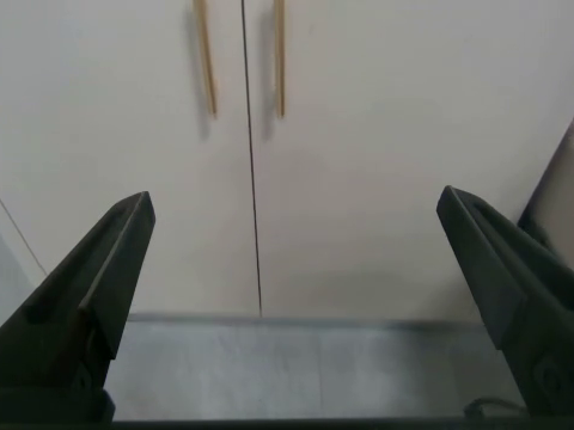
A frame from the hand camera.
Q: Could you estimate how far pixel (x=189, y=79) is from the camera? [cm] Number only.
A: 43.6
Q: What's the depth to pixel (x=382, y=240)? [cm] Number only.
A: 61.5
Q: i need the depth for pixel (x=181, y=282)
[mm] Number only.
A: 659
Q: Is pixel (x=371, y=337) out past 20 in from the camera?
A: yes
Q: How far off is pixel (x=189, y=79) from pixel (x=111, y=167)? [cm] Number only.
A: 16.7
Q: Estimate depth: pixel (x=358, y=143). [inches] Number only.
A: 19.8
